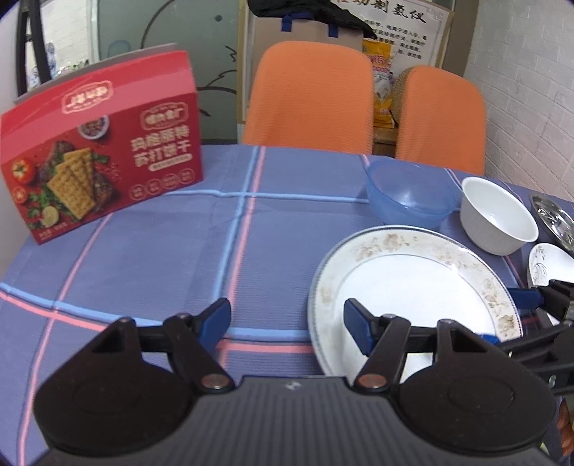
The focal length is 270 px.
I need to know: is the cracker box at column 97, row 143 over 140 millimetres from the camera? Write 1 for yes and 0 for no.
1
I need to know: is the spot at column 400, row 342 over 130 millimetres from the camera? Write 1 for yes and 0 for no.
0
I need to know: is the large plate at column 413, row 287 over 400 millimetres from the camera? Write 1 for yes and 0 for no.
0
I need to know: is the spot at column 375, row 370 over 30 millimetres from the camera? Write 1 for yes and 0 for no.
1
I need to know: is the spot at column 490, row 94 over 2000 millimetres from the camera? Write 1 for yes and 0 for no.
0
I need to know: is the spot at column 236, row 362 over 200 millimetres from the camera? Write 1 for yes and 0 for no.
0
